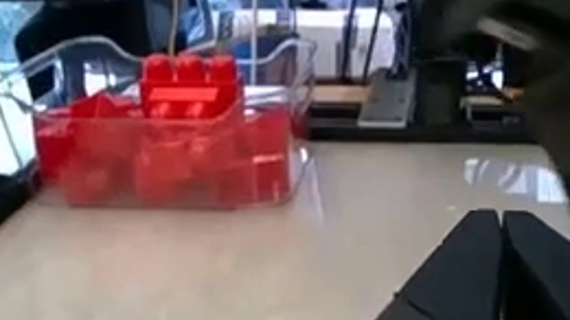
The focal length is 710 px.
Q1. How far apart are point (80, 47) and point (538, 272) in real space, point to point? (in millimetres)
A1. The distance is about 706 mm.

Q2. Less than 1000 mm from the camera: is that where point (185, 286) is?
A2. yes

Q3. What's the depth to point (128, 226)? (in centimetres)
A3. 61.5 cm or so.

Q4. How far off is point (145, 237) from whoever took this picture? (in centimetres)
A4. It's roughly 59.8 cm from the lens.

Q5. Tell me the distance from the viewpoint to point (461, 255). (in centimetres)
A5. 8.5 cm.

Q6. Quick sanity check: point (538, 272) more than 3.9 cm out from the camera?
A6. yes

